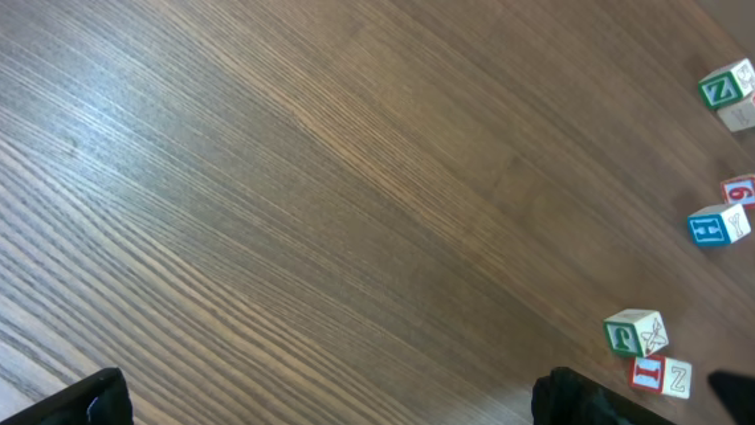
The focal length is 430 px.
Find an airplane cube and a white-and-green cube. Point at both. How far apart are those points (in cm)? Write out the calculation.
Airplane cube: pixel (636, 332), depth ≈ 34.3 cm
White-and-green cube: pixel (730, 84), depth ≈ 41.4 cm
Gap across the image ≈ 26.7 cm
Depth gap = 41.4 - 34.3 = 7.1 cm
Total distance = √(gap across the image² + depth gap²) = √(26.7² + 7.1²) = 27.6 cm
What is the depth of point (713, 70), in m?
0.445
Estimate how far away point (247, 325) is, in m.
0.286
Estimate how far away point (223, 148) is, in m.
0.293
